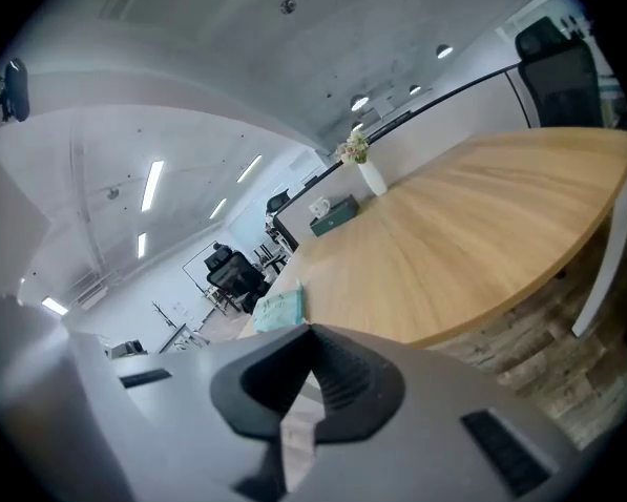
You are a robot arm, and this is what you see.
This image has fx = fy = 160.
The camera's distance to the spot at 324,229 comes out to 0.785 m.
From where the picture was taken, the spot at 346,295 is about 0.298 m away.
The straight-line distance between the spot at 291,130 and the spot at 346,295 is 3.168 m.
